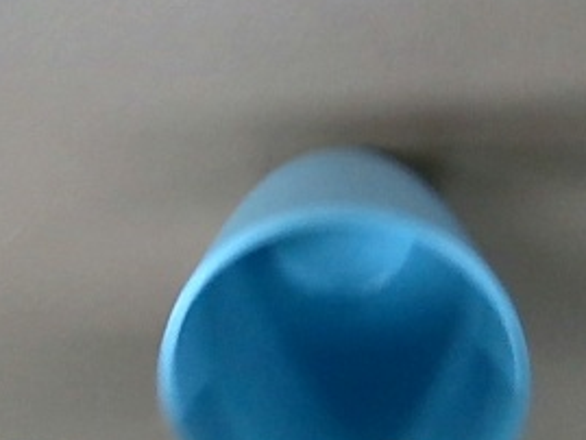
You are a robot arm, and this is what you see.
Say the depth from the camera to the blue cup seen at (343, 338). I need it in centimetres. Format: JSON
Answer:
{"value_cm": 26.2}
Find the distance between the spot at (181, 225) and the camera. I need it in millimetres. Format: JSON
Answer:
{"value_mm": 273}
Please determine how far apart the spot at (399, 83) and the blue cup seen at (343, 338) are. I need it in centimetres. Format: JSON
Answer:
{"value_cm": 7.9}
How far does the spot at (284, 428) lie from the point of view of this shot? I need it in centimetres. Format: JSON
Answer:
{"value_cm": 22.3}
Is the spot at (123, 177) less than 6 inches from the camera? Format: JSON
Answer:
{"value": false}
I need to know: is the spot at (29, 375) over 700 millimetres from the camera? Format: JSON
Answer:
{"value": false}
